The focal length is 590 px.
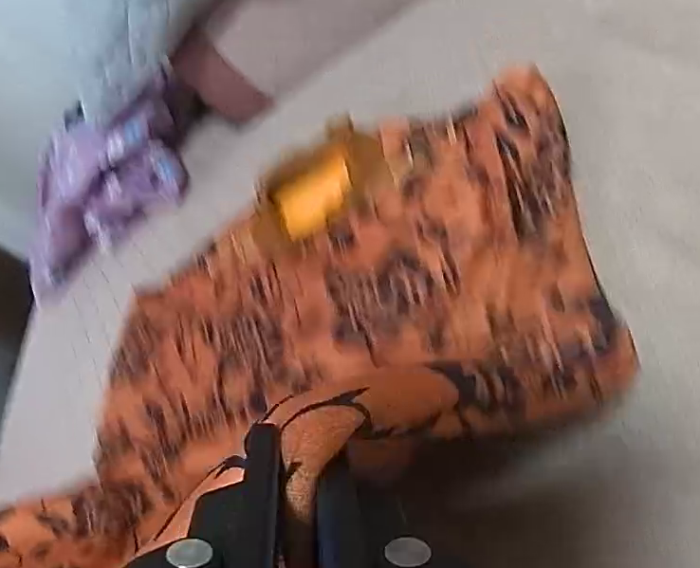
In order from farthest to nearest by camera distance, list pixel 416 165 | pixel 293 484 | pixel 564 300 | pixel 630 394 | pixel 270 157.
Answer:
1. pixel 270 157
2. pixel 416 165
3. pixel 564 300
4. pixel 630 394
5. pixel 293 484

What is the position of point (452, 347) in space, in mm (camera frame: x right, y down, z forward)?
(54, 33, 301)

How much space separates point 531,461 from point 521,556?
0.148ft

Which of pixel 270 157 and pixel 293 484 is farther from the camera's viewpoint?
pixel 270 157

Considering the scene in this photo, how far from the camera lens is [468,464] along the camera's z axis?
0.279 metres

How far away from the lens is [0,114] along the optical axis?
1.061 meters

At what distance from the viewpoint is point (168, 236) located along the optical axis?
2.243ft

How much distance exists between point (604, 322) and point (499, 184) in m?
0.116

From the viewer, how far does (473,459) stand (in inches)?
10.98

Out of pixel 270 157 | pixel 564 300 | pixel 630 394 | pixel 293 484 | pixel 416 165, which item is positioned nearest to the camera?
pixel 293 484

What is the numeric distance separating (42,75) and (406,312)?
101.6 cm

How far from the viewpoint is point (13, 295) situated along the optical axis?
4.151 feet

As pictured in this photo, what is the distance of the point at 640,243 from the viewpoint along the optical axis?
0.269 metres

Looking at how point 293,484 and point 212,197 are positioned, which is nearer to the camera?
point 293,484

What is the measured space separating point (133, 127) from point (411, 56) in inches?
14.46

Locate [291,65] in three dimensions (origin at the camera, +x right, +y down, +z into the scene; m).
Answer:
(-0.065, -0.258, 0.653)

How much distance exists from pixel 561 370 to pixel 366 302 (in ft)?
0.477

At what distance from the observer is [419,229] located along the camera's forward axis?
36.7 centimetres

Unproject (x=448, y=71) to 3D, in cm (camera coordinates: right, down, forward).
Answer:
(8.4, -17.5, 45.6)

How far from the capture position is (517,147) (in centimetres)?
34.2

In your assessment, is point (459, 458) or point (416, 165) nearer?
point (459, 458)

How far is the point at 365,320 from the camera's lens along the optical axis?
0.358m

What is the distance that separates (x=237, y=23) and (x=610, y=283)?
0.520m
